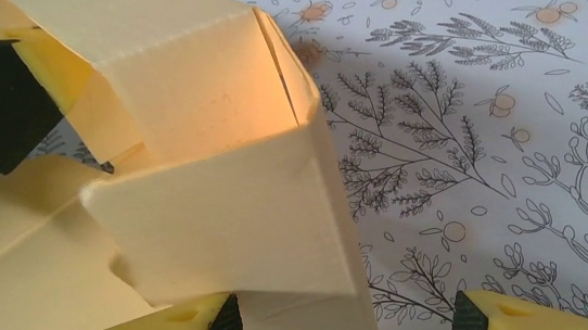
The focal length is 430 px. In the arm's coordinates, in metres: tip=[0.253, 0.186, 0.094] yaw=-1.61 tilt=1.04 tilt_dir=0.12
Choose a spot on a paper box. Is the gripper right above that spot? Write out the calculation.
Paper box: pixel (222, 199)
Going straight down, the gripper lands at: (364, 325)
Gap right in the image ≈ -0.015 m
Gap up in the image ≈ 0.013 m
Image right, in the arm's axes = (cos(yaw), sin(yaw)) = (cos(-1.61), sin(-1.61)) = (-0.039, -0.999)
Image up, in the arm's axes = (-sin(yaw), cos(yaw)) = (0.999, -0.039)
Move = gap right * image right + gap up * image up = -0.015 * (-0.039, -0.999) + 0.013 * (0.999, -0.039) = (0.014, 0.014) m
New position = tip + move = (0.253, 0.186) + (0.014, 0.014) = (0.267, 0.200) m
Distance to move = sqrt(0.014^2 + 0.014^2) = 0.01980 m
Lined up (within 0.02 m)? 0.01980 < 0.02, so yes
